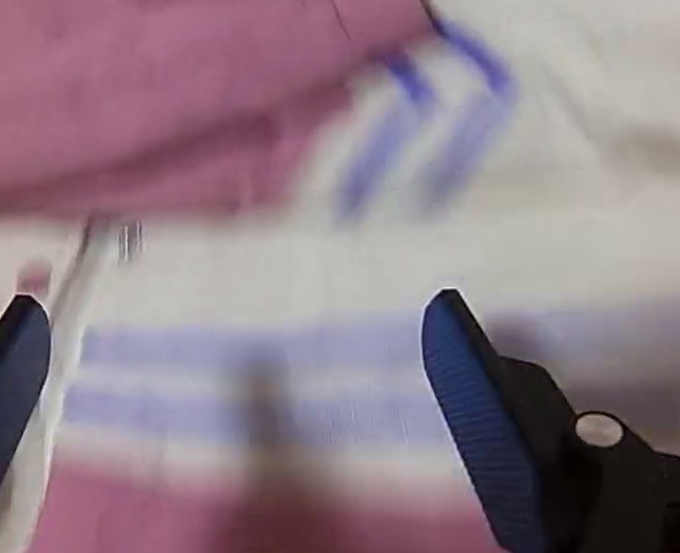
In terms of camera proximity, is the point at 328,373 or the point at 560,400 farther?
the point at 328,373

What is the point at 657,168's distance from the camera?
147mm

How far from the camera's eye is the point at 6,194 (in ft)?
0.69

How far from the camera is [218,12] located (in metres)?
0.19

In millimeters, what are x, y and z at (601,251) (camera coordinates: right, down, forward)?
(64, -3, 149)

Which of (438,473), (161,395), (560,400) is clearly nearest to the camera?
(560,400)

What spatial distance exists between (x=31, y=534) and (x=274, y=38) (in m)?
0.17

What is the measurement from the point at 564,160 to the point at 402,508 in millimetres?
94

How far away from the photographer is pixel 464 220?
0.550 ft

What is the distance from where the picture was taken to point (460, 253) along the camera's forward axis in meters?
0.17

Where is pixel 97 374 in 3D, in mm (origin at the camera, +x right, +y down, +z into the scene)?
(-76, 33, 196)

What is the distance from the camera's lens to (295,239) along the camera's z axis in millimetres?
188

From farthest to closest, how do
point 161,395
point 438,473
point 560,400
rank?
point 161,395 → point 438,473 → point 560,400

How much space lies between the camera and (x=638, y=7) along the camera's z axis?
0.525 ft

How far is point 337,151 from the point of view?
192 mm

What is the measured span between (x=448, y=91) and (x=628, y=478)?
0.13 meters

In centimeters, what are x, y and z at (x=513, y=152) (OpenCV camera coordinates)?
(4.7, -3.1, 16.7)

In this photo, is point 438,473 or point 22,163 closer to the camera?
point 438,473

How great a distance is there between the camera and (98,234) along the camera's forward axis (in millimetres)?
219

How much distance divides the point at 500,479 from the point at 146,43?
16.7 cm

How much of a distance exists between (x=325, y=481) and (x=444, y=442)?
31 millimetres

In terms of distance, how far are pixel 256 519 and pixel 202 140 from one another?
0.377 feet

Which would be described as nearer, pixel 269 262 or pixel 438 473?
pixel 438 473
